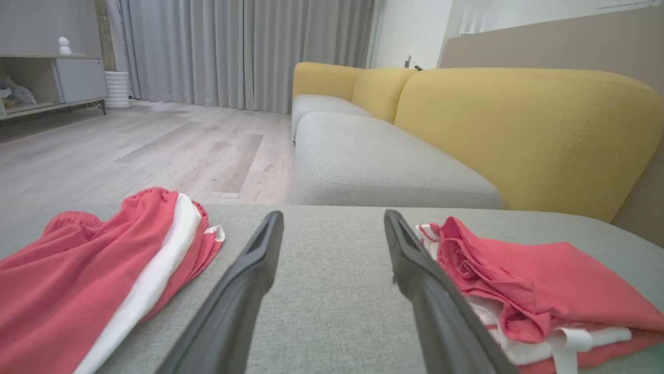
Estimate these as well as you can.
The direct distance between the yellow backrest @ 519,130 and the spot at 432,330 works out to 86.6 cm.
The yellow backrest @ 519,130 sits 72.1 cm from the camera.
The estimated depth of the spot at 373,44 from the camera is 310.3 cm.
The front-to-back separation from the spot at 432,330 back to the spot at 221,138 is 192.7 cm.
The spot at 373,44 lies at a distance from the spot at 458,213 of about 330.4 cm.
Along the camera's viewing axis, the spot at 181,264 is 21.6 cm out.
